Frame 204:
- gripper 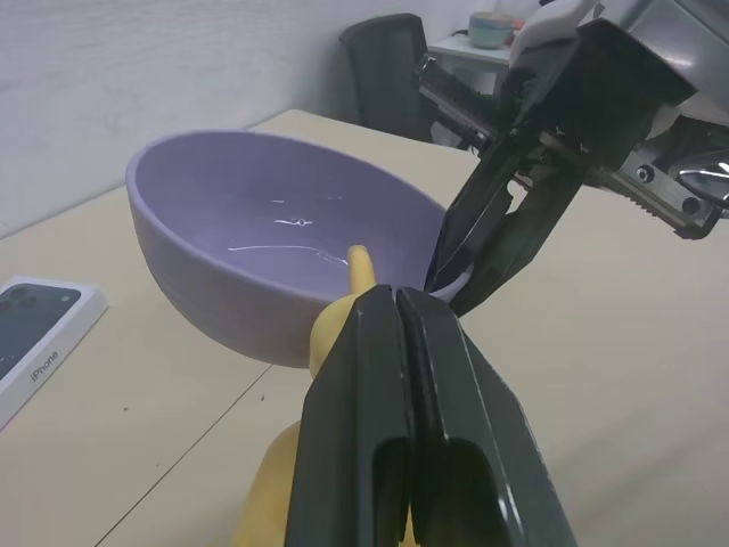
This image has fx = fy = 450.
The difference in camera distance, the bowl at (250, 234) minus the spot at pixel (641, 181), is 7.0 cm.
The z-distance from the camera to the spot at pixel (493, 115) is 15.8 cm.
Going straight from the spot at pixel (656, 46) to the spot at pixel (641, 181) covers 4.6 cm.
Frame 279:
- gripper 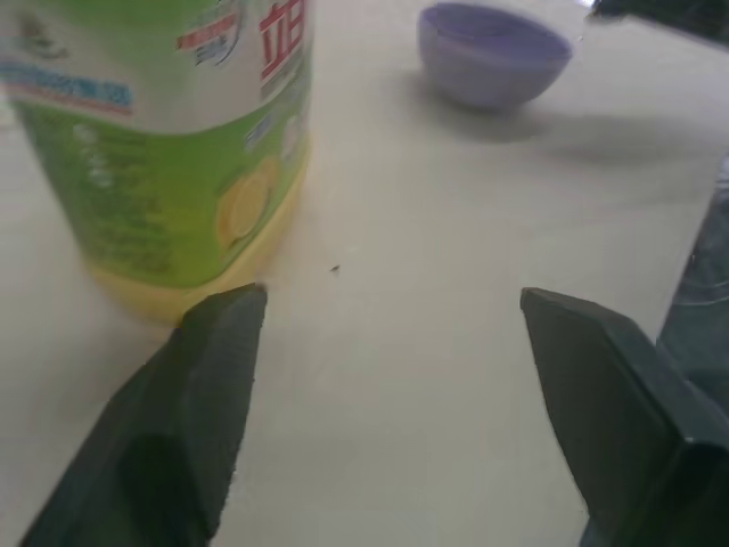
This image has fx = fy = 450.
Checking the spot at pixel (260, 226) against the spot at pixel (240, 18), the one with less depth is the spot at pixel (240, 18).
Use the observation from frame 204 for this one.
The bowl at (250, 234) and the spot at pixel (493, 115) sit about 11.7 cm from each other.
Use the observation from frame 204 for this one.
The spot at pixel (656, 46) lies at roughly 10.4 cm from the camera.
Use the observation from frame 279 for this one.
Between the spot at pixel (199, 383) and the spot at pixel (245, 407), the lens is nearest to the spot at pixel (199, 383).
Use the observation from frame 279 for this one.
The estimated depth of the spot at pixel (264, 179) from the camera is 17.1 cm.
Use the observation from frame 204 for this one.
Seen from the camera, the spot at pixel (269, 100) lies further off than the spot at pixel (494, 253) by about 64.7 cm.
